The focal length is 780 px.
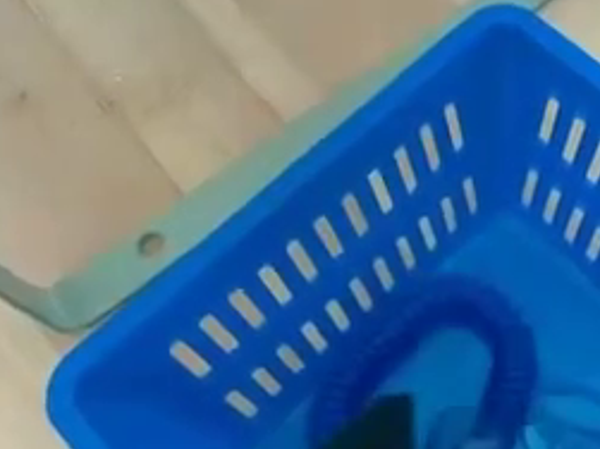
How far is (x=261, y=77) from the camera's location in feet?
0.748

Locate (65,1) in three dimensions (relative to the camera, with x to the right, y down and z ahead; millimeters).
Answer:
(-65, -64, 253)

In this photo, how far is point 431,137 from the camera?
16.1 centimetres

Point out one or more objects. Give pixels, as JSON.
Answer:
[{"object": "blue coil band", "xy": [515, 366]}]

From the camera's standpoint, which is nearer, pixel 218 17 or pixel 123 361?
pixel 123 361

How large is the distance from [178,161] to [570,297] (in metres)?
0.110

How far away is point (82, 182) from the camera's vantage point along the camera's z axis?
0.224 m

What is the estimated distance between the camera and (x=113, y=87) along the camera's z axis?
0.775 ft

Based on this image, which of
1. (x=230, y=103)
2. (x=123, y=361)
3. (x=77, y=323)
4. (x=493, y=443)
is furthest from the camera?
(x=230, y=103)

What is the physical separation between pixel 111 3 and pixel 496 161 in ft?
0.432

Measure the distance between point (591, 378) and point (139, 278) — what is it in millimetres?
114

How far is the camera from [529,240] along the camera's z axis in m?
0.186

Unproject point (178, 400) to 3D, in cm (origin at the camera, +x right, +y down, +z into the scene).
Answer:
(-2.3, 3.4, 15.5)

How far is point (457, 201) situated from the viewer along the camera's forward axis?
179 millimetres

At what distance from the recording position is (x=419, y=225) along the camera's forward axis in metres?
0.175

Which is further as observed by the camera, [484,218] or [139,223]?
[139,223]

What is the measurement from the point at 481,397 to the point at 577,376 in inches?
0.90

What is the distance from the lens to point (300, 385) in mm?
178
